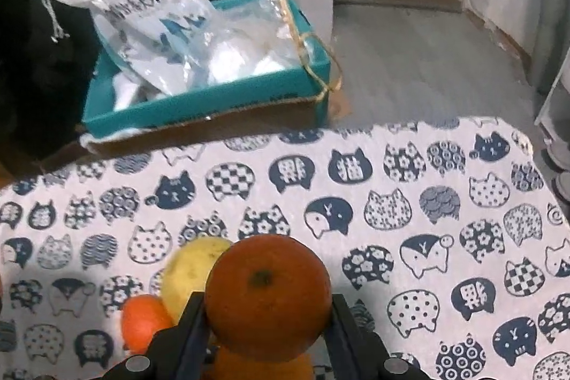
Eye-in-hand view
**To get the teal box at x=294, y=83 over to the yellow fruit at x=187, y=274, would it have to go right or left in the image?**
Left

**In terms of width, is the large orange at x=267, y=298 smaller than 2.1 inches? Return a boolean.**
True

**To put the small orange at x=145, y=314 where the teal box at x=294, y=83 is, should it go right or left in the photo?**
Right

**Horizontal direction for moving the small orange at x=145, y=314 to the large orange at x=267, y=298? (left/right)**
Right

